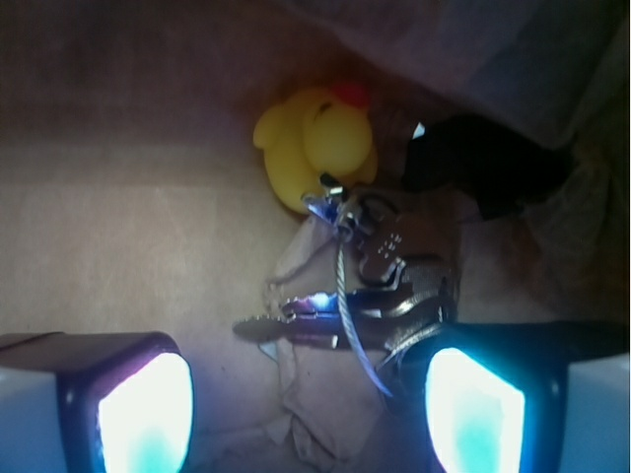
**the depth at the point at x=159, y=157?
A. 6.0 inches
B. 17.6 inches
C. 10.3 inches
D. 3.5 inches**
D. 3.5 inches

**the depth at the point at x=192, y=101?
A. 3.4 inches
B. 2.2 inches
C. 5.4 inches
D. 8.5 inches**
A. 3.4 inches

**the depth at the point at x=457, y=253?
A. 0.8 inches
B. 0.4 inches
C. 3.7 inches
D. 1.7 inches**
C. 3.7 inches

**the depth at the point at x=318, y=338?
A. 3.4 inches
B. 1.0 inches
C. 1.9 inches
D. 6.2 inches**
A. 3.4 inches

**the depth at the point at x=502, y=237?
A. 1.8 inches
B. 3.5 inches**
B. 3.5 inches

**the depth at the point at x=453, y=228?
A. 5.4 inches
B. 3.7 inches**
B. 3.7 inches

